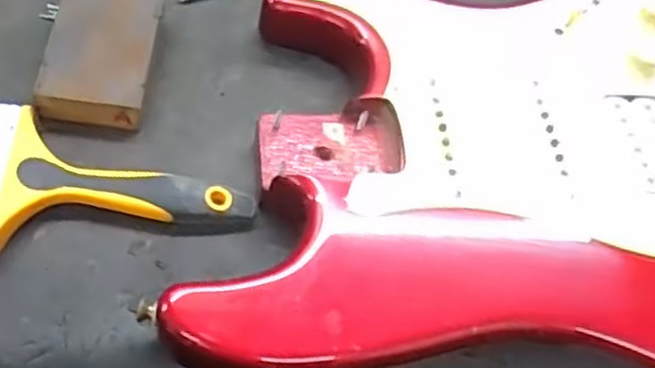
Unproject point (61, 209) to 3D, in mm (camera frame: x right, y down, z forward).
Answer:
(-157, 15, 401)

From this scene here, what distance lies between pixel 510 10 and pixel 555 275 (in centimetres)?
19.1

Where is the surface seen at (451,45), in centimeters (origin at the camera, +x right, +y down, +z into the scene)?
(7.1, -8.6, 47.5)

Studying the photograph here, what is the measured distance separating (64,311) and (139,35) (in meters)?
0.188

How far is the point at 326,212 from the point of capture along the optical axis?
39.5cm

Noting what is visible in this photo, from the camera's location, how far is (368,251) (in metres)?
0.389

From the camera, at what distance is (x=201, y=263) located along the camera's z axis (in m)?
0.415

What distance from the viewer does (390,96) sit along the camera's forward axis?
17.64 inches

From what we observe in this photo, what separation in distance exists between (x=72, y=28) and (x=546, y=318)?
0.323 metres

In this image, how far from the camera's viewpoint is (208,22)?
0.517m

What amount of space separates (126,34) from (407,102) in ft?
0.593

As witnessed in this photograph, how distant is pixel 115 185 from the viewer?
1.345 feet

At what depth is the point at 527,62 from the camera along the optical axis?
0.480 m

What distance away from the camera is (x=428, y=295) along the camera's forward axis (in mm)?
383

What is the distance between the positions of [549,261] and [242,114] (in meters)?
0.200

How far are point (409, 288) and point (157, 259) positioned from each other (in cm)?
13.9

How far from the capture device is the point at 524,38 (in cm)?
49.4

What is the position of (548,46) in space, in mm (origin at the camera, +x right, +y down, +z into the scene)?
(129, -85, 493)
